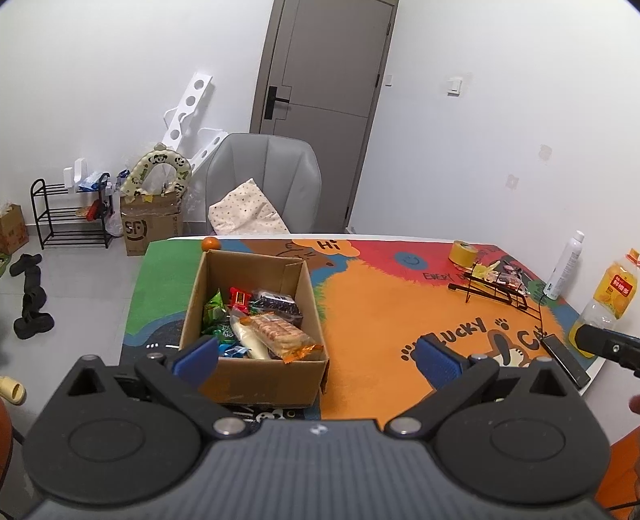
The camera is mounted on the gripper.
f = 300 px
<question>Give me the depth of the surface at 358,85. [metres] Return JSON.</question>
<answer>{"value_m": 1.88}</answer>
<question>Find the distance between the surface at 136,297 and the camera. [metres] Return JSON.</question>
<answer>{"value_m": 0.44}</answer>
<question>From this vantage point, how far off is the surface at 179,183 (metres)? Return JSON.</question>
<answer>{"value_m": 1.59}</answer>
